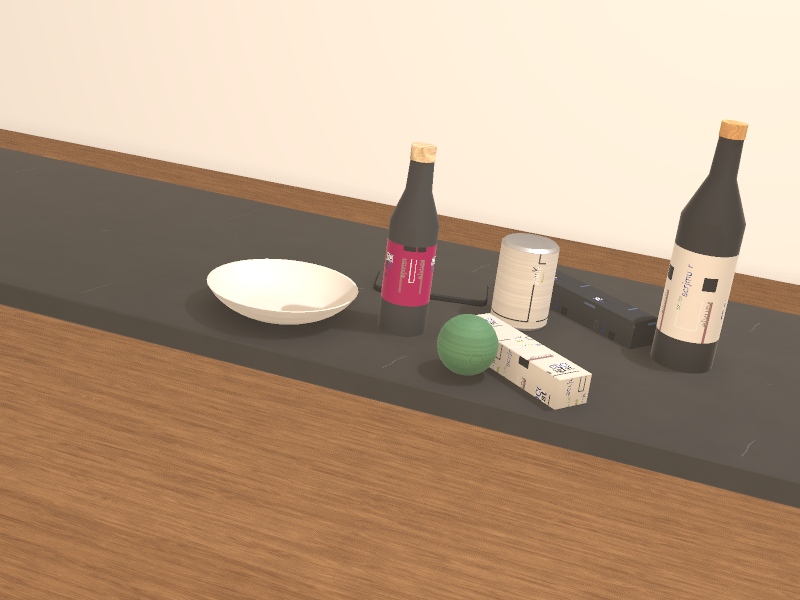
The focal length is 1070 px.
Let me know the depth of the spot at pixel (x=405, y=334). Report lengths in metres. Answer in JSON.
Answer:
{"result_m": 1.30}
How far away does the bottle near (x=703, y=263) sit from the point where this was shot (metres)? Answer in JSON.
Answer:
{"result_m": 1.25}
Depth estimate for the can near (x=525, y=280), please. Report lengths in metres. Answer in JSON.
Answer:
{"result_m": 1.34}
